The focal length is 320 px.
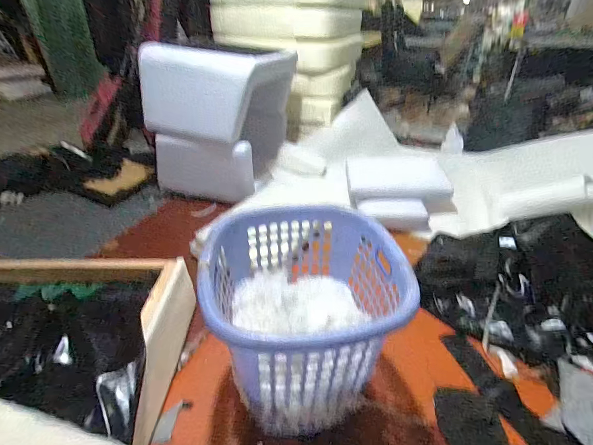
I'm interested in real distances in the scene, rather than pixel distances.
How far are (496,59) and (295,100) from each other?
145.8 cm

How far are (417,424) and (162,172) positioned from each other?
154.5 centimetres

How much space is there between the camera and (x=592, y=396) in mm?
793

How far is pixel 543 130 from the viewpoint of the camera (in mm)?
1979

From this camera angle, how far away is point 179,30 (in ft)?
7.72

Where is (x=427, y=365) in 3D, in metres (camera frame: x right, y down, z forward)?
(0.364, 0.399, 0.889)

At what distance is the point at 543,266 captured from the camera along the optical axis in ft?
3.65

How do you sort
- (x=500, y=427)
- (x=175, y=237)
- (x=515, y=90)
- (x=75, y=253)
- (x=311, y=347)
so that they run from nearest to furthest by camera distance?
(x=311, y=347), (x=500, y=427), (x=75, y=253), (x=175, y=237), (x=515, y=90)

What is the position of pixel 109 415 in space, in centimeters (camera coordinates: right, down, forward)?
(-33.4, 34.5, 57.2)

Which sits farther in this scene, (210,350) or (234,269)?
(210,350)

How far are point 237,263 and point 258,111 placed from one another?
1.00 meters

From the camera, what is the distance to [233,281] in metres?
0.78

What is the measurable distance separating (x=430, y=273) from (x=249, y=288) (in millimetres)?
688

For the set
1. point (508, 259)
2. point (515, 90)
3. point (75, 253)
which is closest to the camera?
point (508, 259)

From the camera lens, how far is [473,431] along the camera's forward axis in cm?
77.2

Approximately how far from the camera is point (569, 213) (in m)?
1.18

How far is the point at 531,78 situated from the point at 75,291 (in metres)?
2.60

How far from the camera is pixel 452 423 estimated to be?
788mm

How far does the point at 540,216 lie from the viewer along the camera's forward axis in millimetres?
1215

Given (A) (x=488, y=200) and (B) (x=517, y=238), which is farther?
(A) (x=488, y=200)

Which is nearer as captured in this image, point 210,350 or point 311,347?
point 311,347

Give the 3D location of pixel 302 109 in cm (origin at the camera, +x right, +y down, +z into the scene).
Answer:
(3.7, -67.3, 190.3)

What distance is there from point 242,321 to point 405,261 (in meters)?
0.38
